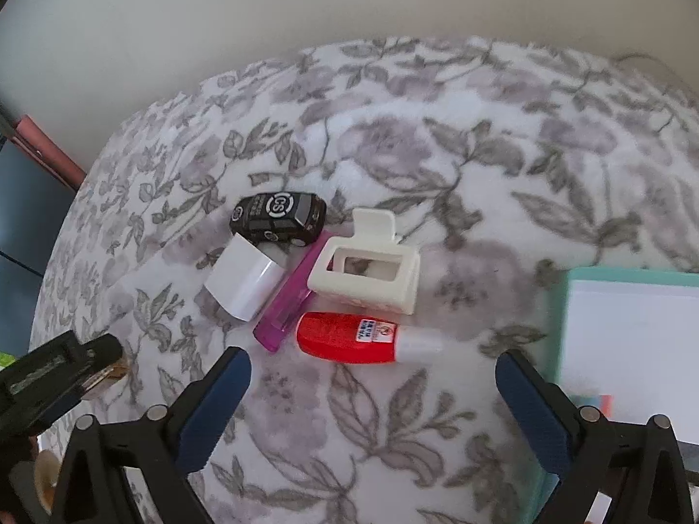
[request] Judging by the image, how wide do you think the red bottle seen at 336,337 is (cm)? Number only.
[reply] 2.3
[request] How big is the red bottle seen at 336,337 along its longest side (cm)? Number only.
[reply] 7.4
